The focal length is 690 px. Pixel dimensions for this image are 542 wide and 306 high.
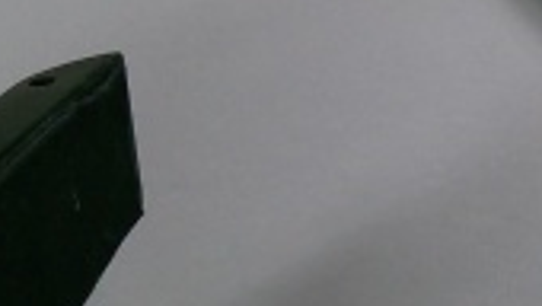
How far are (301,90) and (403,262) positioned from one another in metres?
0.05

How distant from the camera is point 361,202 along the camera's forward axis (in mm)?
152

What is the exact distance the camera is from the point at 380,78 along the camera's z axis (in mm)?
163

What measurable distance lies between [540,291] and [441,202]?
0.03 meters

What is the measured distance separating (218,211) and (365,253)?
0.03 metres

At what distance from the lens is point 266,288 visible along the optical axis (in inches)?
5.78

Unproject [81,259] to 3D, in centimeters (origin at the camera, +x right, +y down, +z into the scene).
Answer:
(-2.1, 1.2, 8.6)

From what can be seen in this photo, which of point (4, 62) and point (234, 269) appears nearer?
point (234, 269)

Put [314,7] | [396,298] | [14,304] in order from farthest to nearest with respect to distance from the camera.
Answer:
1. [314,7]
2. [396,298]
3. [14,304]

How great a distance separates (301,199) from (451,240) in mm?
33

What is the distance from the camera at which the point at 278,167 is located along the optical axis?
0.16 m

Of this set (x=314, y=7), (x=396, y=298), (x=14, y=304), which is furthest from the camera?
(x=314, y=7)

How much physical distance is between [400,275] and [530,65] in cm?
6.1

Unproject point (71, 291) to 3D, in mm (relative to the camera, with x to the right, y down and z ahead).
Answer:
(-21, 15, 85)

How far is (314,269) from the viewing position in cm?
14.7

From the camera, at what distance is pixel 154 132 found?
0.537 ft

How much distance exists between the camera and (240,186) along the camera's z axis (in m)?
0.16

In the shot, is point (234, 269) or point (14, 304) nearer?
point (14, 304)

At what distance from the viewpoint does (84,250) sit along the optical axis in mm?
87

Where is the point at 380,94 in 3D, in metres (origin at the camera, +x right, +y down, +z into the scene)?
(0.026, -0.014, 0.162)

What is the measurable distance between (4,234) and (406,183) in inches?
3.81

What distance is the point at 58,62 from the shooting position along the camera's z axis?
0.17 m

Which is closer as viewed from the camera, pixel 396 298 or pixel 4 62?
pixel 396 298
